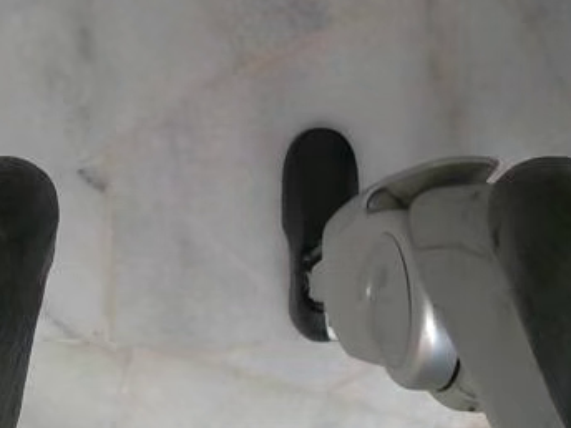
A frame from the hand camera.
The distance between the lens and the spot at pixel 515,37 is 60.0cm.
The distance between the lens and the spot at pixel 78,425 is 61.3cm.
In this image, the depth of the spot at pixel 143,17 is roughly 57.3cm.
